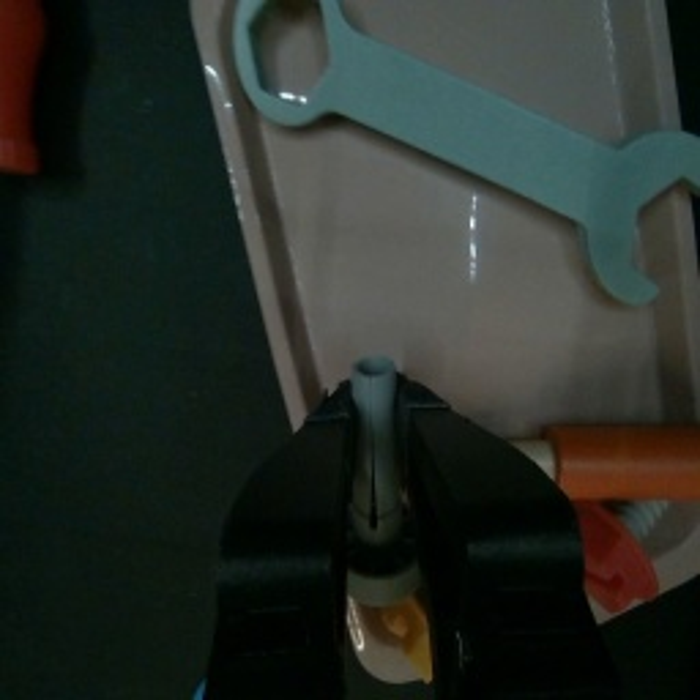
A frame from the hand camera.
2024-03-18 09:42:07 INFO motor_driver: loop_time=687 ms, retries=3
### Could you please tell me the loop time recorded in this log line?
687 ms

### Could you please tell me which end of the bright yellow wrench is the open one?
The wrench is actually a pale blue-green, and its open end is the one on the right.

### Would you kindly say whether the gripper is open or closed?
Closed around a grey object

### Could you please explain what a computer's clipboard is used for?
It temporarily holds copied or cut data so that it can be pasted elsewhere.

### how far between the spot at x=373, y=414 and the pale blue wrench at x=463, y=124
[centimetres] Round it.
8

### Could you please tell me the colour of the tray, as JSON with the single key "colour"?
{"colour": "pinkish beige"}

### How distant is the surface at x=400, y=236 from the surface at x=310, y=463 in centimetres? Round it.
9

